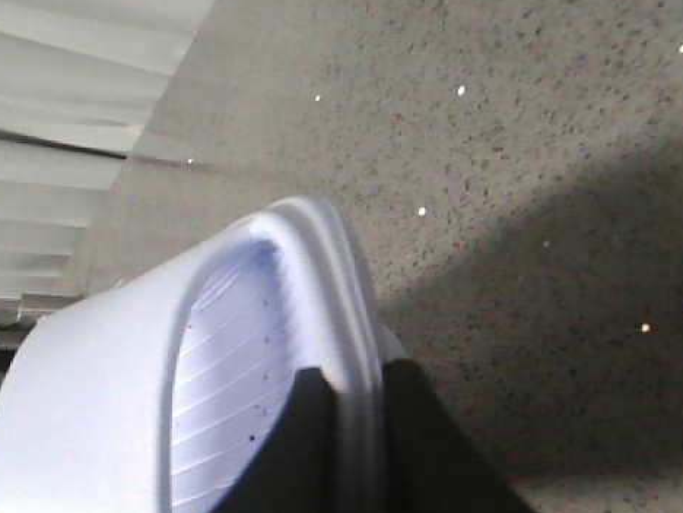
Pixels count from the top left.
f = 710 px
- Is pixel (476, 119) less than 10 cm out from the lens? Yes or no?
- No
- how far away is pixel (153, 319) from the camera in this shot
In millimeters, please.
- 152 mm
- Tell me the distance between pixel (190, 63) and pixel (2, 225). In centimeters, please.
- 62.4 cm
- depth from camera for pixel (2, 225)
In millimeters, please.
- 1227 mm
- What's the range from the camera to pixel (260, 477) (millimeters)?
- 84 mm
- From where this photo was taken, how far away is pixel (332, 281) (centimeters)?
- 12.0 cm
